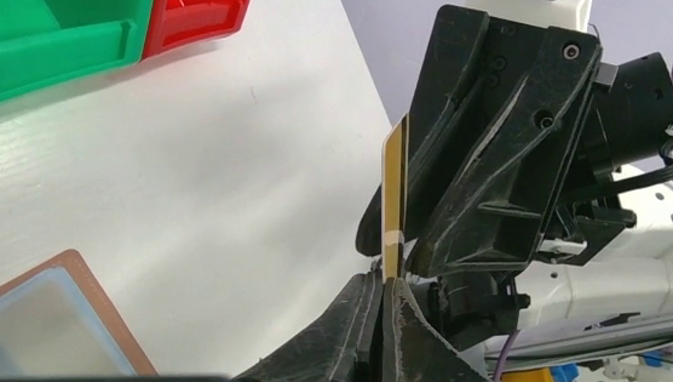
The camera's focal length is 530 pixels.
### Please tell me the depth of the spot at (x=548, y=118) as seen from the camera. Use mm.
Approximately 199 mm

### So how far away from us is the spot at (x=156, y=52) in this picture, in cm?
Approximately 33.4 cm

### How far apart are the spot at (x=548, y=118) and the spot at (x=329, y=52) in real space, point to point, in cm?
Approximately 47.5 cm

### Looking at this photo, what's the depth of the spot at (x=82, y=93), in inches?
Approximately 12.8 in

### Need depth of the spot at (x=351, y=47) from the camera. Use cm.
Approximately 70.9 cm

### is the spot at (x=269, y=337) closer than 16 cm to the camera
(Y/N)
N

